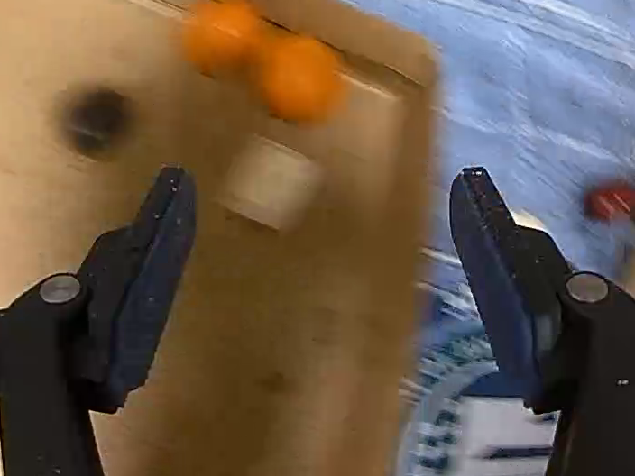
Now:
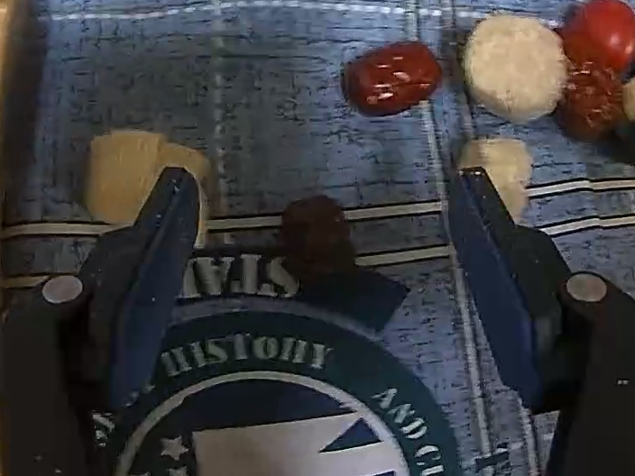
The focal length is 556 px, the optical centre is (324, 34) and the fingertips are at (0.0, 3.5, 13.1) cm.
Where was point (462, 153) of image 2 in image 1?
out of view
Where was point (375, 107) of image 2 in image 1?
[603, 217]
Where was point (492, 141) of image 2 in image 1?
out of view
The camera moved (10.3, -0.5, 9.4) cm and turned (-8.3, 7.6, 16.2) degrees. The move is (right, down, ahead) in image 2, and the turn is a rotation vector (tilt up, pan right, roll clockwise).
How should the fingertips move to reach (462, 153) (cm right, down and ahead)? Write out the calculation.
Match in image 1: out of view, so can't triangulate
Depth: about 16.9 cm
Right of the camera: about 4.3 cm
Down from the camera: about 3.8 cm
From the fingertips = (right, down, depth) - fingertips = (4.3, 3.8, 16.9) - (0.0, 3.5, 13.1) = (4.3, 0.3, 3.8) cm
Is that point where the fingertips would close? no
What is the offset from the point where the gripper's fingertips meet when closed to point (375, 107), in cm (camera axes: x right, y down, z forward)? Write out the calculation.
Match in image 1: (603, 217)
Lens distortion: too large to triangulate
Depth: about 16.8 cm
Right of the camera = (x - centre x) * depth / focal length = (375 - 324) * 16.8 / 556 = 1.5 cm
Down from the camera = (y - centre y) * depth / focal length = (107 - 34) * 16.8 / 556 = 2.2 cm
From the fingertips = (right, down, depth) - fingertips = (1.5, 2.2, 16.8) - (0.0, 3.5, 13.1) = (1.5, -1.3, 3.7) cm
Is that point where the fingertips would close? no
